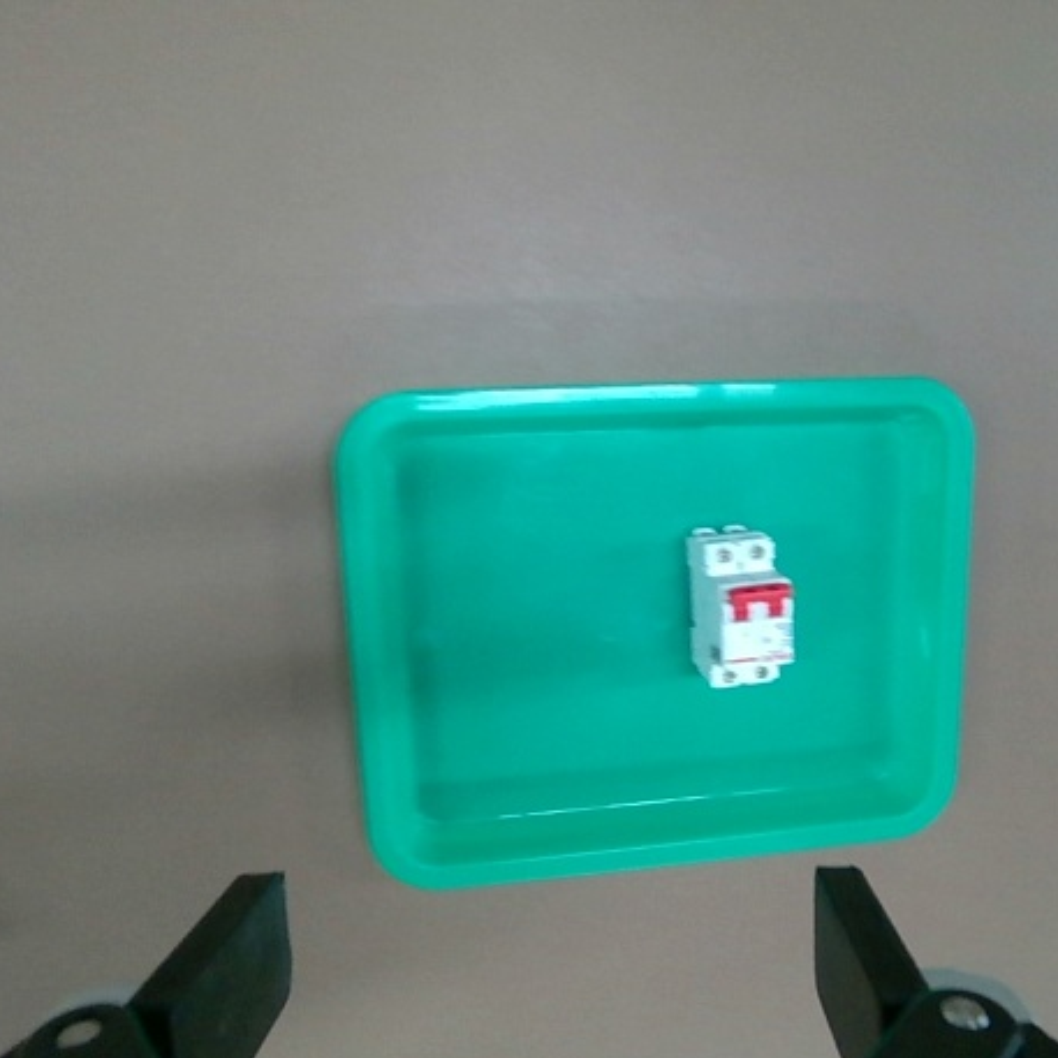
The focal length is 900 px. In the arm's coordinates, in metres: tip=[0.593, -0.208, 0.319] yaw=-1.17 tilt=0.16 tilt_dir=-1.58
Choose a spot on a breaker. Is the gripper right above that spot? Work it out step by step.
Breaker: pixel (744, 607)
Spot straight below the gripper: (494, 564)
Gap right in the picture ≈ 0.116 m
Gap up in the picture ≈ -0.012 m
Picture right, in the arm's axes = (cos(yaw), sin(yaw)) = (cos(-1.17), sin(-1.17)) = (0.390, -0.921)
Picture up, in the arm's axes = (-sin(yaw), cos(yaw)) = (0.921, 0.390)
Move = gap right × picture right + gap up × picture up = 0.116 × (0.390, -0.921) + (-0.012) × (0.921, 0.390) = (0.034, -0.112) m
New position = tip + move = (0.593, -0.208) + (0.034, -0.112) = (0.627, -0.320) m
Distance to move = √(0.034² + (-0.112)²) = 0.117 m
Lined up (within 0.02 m)? 0.117 ≥ 0.02, so no
